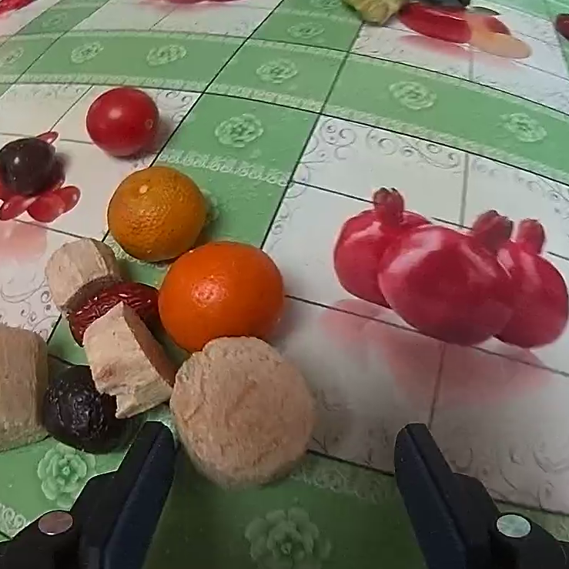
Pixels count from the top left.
If the round tan slice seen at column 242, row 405 stays put, does the tomato seen at column 122, row 120 need a nudge closer to the camera or farther from the camera to meet it? Return JSON.
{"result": "closer"}

Which direction, right or left, would a robot push the orange seen at column 225, row 290 to get it to the tomato seen at column 122, row 120? Return JSON.
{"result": "left"}

If the robot picked up the round tan slice and carried it over to the tomato seen at column 122, row 120, would it move up or down in the image? Return JSON.
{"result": "up"}

To end up at the tomato seen at column 122, row 120, should the round tan slice be nudged left or right? Return JSON.
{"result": "left"}

At a 1.8 centimeters opening, is the round tan slice too wide for the gripper fingers? Return JSON.
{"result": true}

